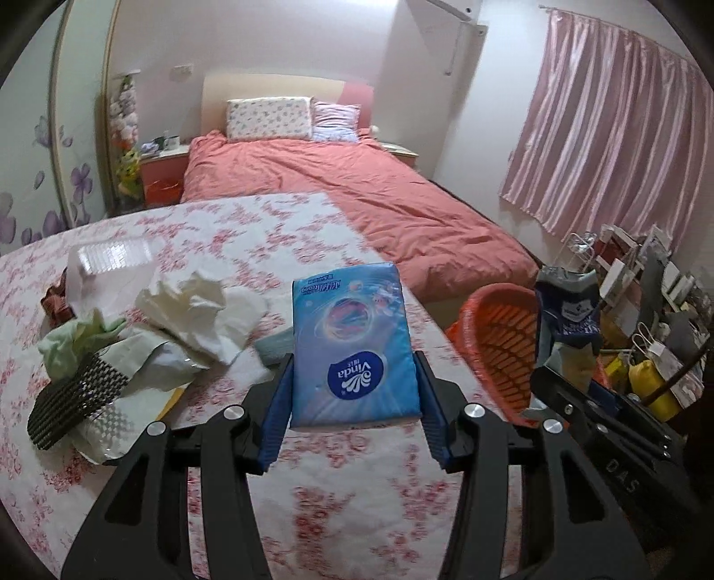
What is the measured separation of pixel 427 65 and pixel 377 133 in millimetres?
992

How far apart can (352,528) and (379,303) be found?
145 mm

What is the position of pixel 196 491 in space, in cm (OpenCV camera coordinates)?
(-10.2, 12.8, 11.9)

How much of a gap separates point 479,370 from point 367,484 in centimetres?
16.4

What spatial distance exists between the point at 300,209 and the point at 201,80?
212.3 centimetres

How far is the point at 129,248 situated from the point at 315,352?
1.119 ft

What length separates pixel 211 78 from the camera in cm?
142.3

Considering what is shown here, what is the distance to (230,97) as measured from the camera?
5.151 ft

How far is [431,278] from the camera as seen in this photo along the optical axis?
2.617ft

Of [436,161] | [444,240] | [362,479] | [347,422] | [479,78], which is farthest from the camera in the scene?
[436,161]

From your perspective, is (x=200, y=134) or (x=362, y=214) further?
(x=200, y=134)

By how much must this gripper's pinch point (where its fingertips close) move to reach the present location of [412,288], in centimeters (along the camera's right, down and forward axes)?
(16.0, -4.2, 63.2)

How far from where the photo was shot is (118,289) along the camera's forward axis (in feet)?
0.725

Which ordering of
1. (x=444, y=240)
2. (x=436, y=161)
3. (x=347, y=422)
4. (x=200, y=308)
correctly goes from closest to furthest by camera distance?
1. (x=347, y=422)
2. (x=200, y=308)
3. (x=444, y=240)
4. (x=436, y=161)

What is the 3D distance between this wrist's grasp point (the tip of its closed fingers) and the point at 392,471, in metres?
0.099

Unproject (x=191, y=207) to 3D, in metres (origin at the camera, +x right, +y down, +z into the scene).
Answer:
(-0.266, -0.136, 0.376)

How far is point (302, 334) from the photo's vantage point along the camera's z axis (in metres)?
0.116

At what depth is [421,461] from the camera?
0.170 meters

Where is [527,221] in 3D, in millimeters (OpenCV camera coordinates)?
(1630, -660, 2191)

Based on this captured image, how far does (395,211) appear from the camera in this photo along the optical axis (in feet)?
3.775

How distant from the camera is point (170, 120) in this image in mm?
1499

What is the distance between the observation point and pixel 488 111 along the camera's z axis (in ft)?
7.232

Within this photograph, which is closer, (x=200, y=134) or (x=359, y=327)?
(x=359, y=327)

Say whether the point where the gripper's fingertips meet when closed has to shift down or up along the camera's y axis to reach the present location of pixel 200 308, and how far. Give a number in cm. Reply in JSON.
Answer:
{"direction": "up", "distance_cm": 2.2}

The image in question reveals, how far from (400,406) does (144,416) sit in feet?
0.577

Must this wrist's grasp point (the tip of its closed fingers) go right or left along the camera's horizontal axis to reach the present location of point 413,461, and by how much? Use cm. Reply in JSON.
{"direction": "right", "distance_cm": 4.2}

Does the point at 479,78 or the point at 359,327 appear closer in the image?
the point at 359,327
